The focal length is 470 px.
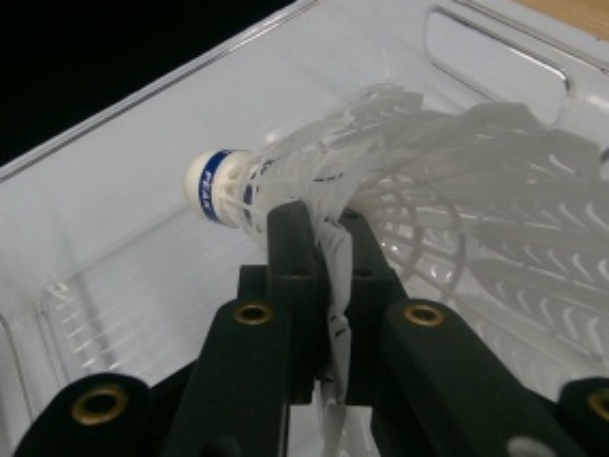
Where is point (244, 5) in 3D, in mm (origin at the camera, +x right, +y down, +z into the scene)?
(-51, -189, 391)

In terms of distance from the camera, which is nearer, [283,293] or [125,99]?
[283,293]

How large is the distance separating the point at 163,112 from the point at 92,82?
8.6 cm

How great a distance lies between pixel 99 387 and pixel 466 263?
12.7cm

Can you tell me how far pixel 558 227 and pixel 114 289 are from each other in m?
0.211

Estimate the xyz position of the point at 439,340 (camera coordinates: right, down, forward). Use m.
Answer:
(0.020, 0.016, 0.069)

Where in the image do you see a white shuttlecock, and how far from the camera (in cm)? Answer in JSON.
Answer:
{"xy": [422, 201], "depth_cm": 15.8}

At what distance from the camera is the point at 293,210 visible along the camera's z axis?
109 mm

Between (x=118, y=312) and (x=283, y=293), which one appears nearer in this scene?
(x=283, y=293)

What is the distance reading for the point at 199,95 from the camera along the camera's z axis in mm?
332

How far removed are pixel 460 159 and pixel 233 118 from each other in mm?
196

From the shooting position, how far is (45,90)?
0.356 metres

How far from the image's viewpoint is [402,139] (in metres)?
0.144

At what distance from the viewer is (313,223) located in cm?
10.4

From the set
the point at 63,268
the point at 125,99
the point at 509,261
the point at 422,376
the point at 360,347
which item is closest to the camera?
the point at 422,376

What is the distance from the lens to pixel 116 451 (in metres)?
0.050

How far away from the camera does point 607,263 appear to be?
140mm

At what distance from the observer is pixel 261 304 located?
7.6 centimetres
